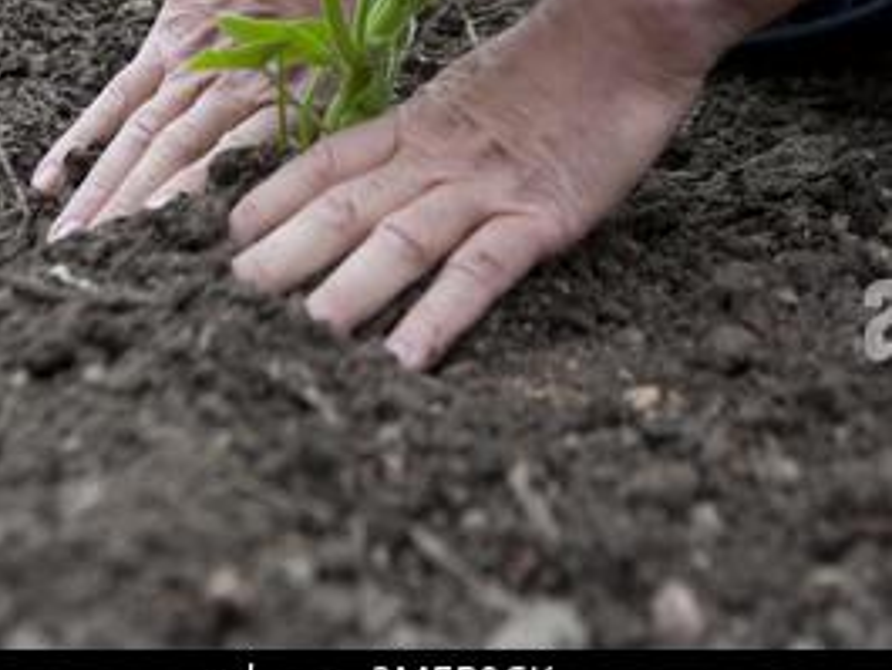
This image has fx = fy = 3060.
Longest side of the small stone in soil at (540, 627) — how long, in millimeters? 30
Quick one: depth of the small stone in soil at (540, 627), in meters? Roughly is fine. 0.98
